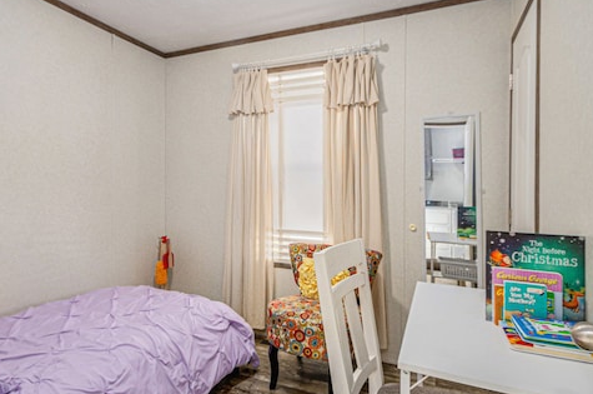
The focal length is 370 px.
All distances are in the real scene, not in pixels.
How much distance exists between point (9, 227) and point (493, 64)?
339 centimetres

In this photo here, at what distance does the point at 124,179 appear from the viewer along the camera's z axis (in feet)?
10.3

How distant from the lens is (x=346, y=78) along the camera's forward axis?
9.50 ft

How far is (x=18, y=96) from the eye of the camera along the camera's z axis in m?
2.27

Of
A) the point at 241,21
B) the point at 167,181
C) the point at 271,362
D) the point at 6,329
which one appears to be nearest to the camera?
the point at 6,329

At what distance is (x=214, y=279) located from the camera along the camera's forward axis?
3.47 metres

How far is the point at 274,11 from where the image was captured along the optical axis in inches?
111

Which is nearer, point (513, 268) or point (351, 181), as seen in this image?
point (513, 268)

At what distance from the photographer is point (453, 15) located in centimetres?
275

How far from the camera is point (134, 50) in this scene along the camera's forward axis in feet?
10.6

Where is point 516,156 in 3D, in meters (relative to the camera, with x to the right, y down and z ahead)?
(1.30, -0.24, 2.37)

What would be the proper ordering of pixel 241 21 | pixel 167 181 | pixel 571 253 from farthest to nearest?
pixel 167 181
pixel 241 21
pixel 571 253

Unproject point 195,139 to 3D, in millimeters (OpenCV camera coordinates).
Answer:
(-984, -554, 3506)

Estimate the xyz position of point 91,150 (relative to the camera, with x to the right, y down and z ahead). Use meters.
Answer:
(-1.64, -0.37, 2.82)

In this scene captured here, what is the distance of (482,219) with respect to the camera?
8.80ft

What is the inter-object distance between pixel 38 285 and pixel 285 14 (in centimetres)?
267

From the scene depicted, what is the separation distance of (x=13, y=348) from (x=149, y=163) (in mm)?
1987

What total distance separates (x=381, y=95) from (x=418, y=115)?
32cm

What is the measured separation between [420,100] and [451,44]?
43 cm

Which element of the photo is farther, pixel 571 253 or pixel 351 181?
pixel 351 181

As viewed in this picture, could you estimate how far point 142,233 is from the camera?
336cm

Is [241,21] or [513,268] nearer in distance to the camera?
[513,268]

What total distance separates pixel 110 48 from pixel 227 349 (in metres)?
2.56
